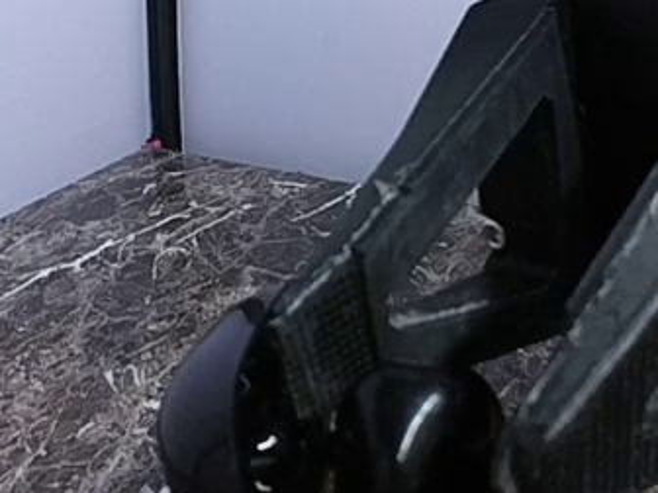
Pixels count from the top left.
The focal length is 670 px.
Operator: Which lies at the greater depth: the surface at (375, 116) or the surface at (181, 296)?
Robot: the surface at (375, 116)
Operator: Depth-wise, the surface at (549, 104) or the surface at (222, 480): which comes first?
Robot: the surface at (222, 480)
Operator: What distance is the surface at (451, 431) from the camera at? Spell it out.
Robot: three inches
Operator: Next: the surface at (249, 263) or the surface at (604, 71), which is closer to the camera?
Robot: the surface at (604, 71)
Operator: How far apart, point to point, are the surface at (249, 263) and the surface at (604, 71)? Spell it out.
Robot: nineteen inches
